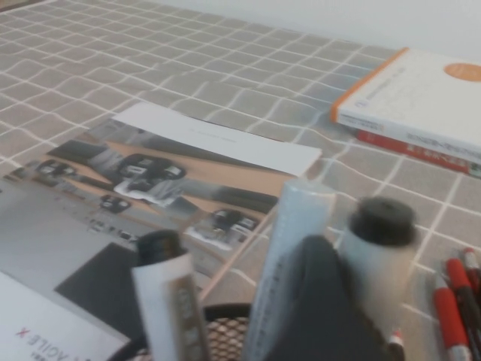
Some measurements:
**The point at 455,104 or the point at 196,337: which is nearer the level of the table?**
the point at 455,104

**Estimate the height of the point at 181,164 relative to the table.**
0.0 cm

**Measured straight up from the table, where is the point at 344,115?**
2.3 cm

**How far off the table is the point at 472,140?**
3.0 cm

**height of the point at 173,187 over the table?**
0.0 cm

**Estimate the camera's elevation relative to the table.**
21.3 cm

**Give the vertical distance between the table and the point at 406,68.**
3.3 cm

